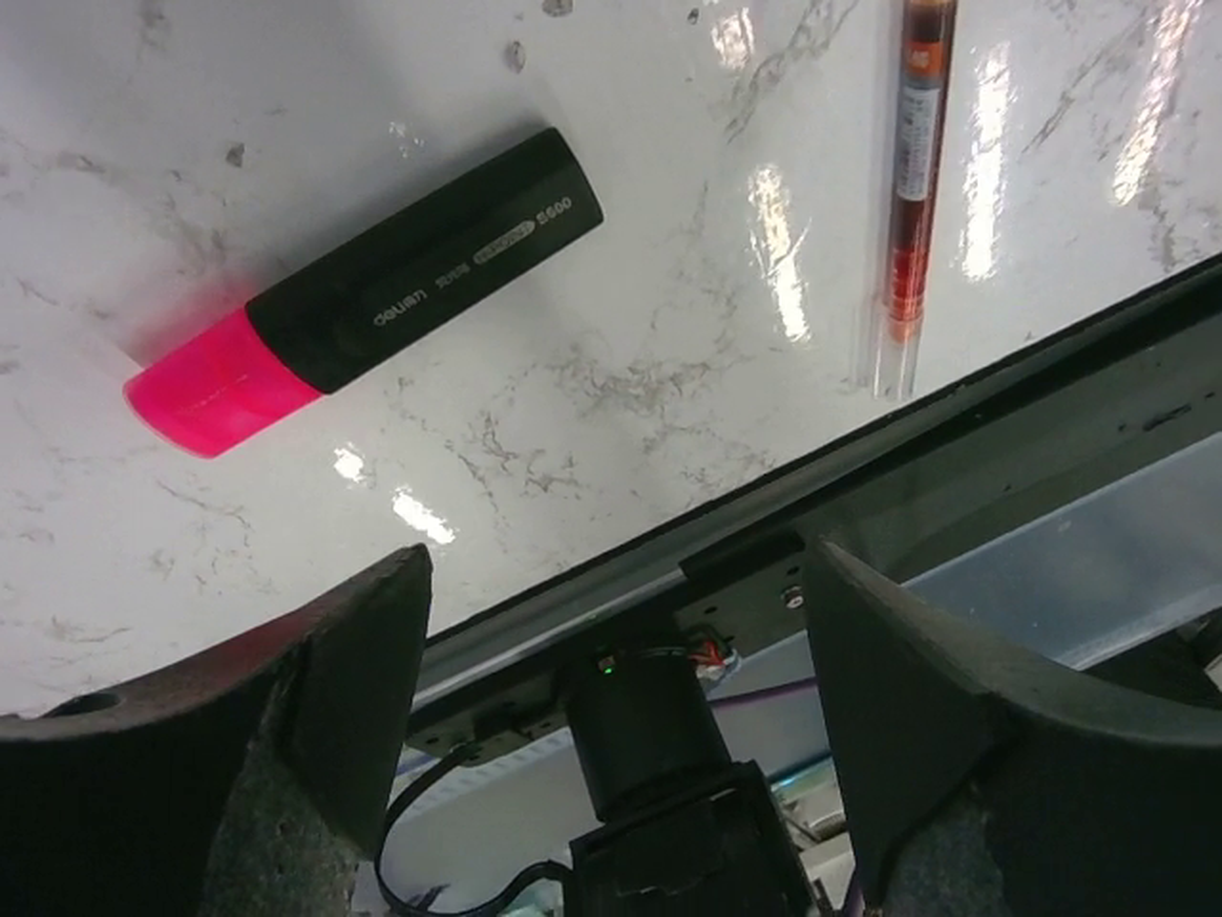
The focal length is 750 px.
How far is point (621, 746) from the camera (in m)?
0.304
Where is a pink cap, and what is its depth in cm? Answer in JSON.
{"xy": [222, 386], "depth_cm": 15.3}
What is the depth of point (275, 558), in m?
0.226
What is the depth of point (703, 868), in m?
0.251
